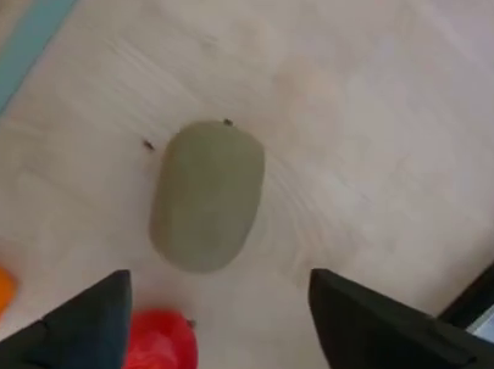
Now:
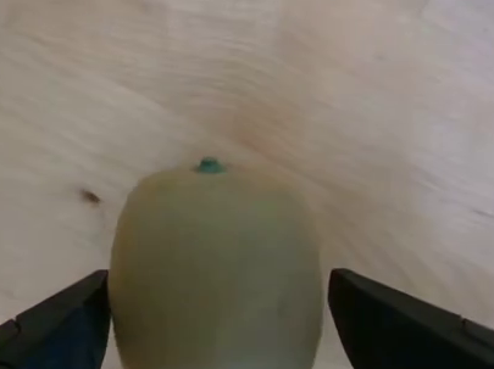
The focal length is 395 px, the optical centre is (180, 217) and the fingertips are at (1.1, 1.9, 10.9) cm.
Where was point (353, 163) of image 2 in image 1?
[299, 154]
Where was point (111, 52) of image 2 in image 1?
[179, 64]
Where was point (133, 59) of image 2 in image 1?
[191, 70]
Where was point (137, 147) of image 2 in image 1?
[180, 119]
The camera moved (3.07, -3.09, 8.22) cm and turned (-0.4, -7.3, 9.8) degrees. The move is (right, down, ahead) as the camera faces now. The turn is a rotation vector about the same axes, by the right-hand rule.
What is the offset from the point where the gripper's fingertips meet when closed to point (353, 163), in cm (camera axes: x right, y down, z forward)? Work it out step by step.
In image 1: (299, 154)
Lens distortion: small
With the camera's turn undone = (299, 154) rotated by (0.4, 7.3, -9.8) degrees = (343, 123)
Shift in y = 123 - 163 = -40 px
Pixels from centre = 123 - 217 = -94 px
Depth = (focal length * move down - pixels from centre * move ahead) / shift = (395 * (-3.09) - (-94) * 8.22) / (-40) = (-1220.55 - (-772.68)) / (-40) = -447.87 / (-40) = 11.2 cm
Right of the camera = (x - centre x) * depth / focal length = (353 - 180) * 11.2 / 395 = 4.9 cm
Down from the camera = (y - centre y) * depth / focal length = (163 - 217) * 11.2 / 395 = -1.5 cm
Offset = (right, down, depth) - fingertips = (4.9, -1.5, 11.2) - (1.1, 1.9, 10.9) = (3.8, -3.4, 0.3) cm
Between the fingers? no
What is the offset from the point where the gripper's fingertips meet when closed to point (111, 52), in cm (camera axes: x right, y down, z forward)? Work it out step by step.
In image 1: (179, 64)
Lens distortion: small
With the camera's turn undone = (179, 64) rotated by (0.4, 7.3, -9.8) degrees = (203, 58)
Shift in x = 203 - 111 = 92 px
Pixels from centre = 203 - 180 = 23 px
Depth = (focal length * move right - pixels from centre * move ahead) / shift = (395 * 3.07 - 23 * 8.22) / 92 = (1212.65 - 189.06) / 92 = 1023.59 / 92 = 11.1 cm
Right of the camera = (x - centre x) * depth / focal length = (111 - 180) * 11.1 / 395 = -1.9 cm
Down from the camera = (y - centre y) * depth / focal length = (52 - 217) * 11.1 / 395 = -4.6 cm
Offset = (right, down, depth) - fingertips = (-1.9, -4.6, 11.1) - (1.1, 1.9, 10.9) = (-3.0, -6.5, 0.2) cm
Between the fingers? no
